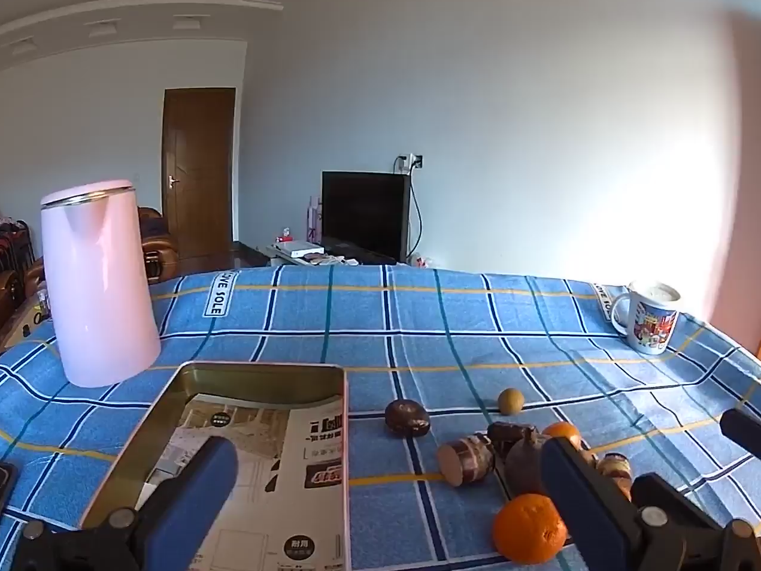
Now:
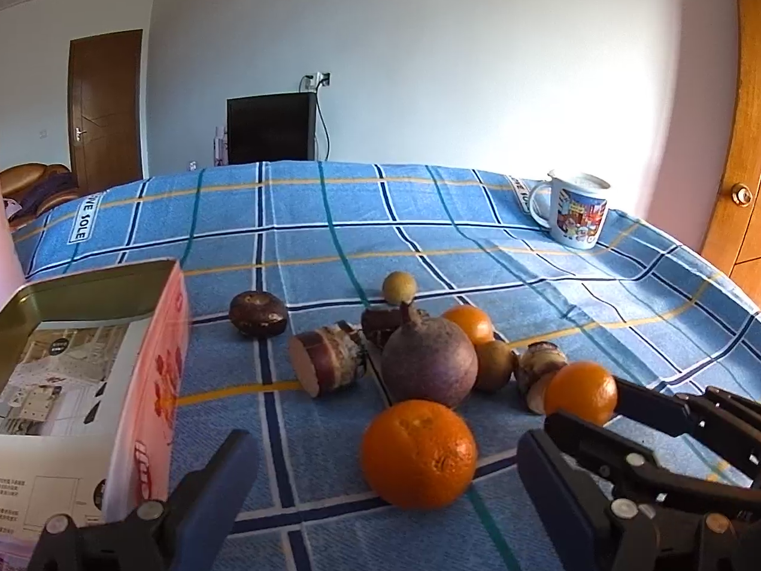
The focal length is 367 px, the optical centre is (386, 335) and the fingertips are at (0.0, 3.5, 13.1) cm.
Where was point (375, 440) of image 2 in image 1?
[506, 520]
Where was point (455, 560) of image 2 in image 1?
out of view
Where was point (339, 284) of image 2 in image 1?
[463, 394]
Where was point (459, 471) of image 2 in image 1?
[557, 541]
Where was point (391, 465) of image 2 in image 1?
[515, 536]
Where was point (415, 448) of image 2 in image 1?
[533, 526]
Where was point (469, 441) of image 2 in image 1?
[563, 521]
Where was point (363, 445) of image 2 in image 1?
[496, 523]
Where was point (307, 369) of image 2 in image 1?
[455, 468]
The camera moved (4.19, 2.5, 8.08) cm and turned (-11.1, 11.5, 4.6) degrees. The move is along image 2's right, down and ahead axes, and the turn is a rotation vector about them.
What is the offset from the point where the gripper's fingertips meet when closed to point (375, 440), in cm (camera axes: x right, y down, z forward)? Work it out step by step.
Same point in image 1: (506, 520)
Lens distortion: too large to triangulate
Estimated depth ≈ 13.7 cm
Right of the camera = (x − centre x) × depth / focal length = (375 − 386) × 13.7 / 367 = -0.4 cm
Down from the camera = (y − centre y) × depth / focal length = (440 − 335) × 13.7 / 367 = 3.9 cm
Offset = (right, down, depth) − fingertips = (-0.4, 3.9, 13.7) − (0.0, 3.5, 13.1) = (-0.4, 0.4, 0.6) cm
Between the fingers? yes
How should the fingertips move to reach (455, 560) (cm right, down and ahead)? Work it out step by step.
Same point in image 1: out of view, so can't triangulate
Estimated depth ≈ 12.1 cm
Right of the camera ≈ 2.7 cm
Down from the camera ≈ 8.7 cm
Offset = (right, down, depth) − fingertips = (2.7, 8.7, 12.1) − (0.0, 3.5, 13.1) = (2.7, 5.2, -1.0) cm
Between the fingers? no
